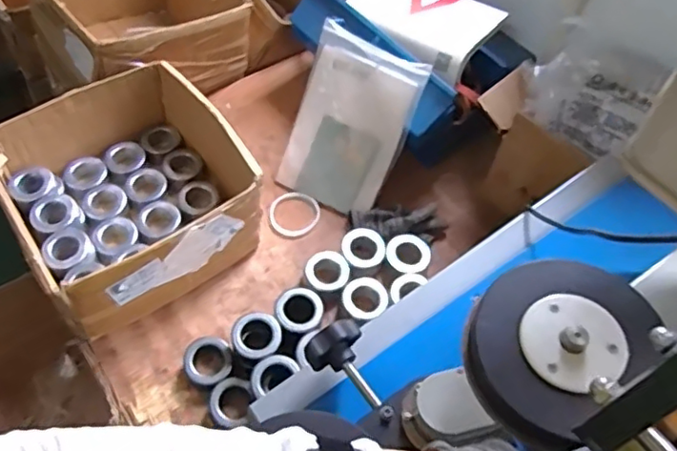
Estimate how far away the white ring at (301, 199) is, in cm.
101.8
